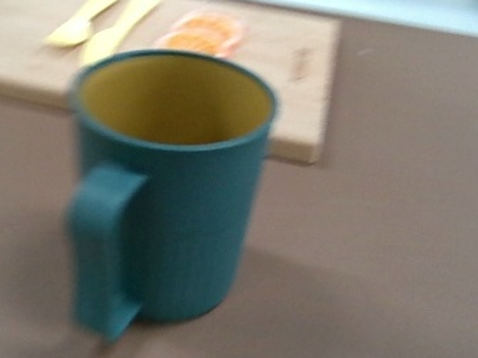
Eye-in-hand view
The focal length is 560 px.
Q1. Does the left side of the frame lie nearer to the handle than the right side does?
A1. Yes

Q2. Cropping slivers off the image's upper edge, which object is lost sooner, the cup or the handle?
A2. The cup

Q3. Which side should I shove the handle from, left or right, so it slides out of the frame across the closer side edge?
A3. Right

